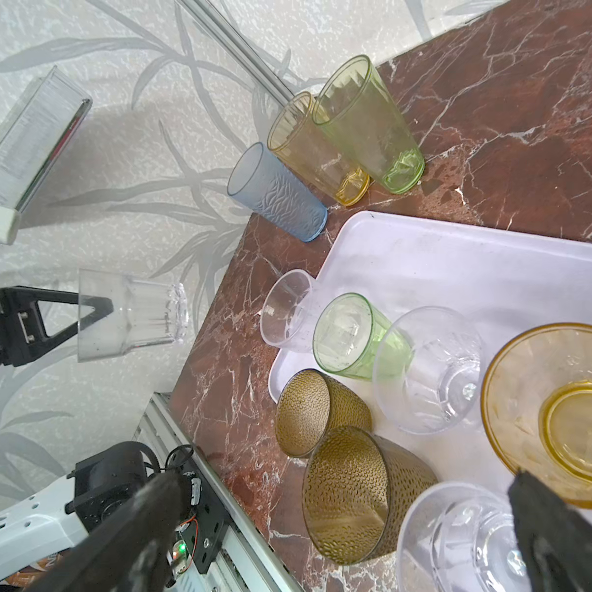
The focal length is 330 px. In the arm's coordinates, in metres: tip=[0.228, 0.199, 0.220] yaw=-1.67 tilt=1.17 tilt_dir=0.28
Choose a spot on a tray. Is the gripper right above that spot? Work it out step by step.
Tray: pixel (516, 280)
Where the gripper would land: (543, 510)
Offset right in the picture: about 0.027 m, after correcting for the viewing angle (in raw pixels, the point is left of the landing spot)
Offset up in the picture: about 0.165 m
Picture right, in the arm's axes = (cos(yaw), sin(yaw)) = (cos(-1.67), sin(-1.67)) = (-0.099, -0.995)
Picture up, in the arm's axes = (-sin(yaw), cos(yaw)) = (0.995, -0.099)
Move = offset right * picture right + offset up * picture up = 0.027 * (-0.099, -0.995) + 0.165 * (0.995, -0.099) = (0.162, -0.043) m
Goal = tip + move = (0.228, 0.199) + (0.162, -0.043) = (0.390, 0.156) m
Distance to move = sqrt(0.162^2 + (-0.043)^2) = 0.168 m
Lined up (within 0.02 m)? 0.168 >= 0.02, so no
